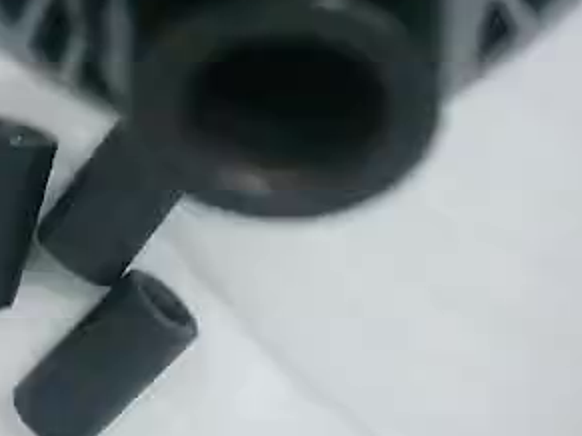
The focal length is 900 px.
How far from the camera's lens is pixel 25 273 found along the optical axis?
30.8cm

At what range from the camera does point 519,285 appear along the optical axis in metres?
0.314

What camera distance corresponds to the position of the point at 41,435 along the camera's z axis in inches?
11.24

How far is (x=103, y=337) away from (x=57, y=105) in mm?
89

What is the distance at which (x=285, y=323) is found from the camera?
0.309 m

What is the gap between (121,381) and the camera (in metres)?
0.287

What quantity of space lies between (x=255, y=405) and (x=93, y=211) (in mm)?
85

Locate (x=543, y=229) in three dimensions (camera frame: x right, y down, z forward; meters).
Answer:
(0.086, 0.004, 0.318)

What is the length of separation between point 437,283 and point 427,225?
0.020m

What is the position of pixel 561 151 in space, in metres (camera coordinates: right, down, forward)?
(0.093, -0.023, 0.324)

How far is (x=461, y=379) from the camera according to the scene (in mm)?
307

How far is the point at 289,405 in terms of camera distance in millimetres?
303

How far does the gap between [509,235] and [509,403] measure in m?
0.057

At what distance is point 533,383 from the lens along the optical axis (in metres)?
0.308

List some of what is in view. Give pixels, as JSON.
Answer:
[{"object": "black cylindrical sleeve", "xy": [287, 105]}]
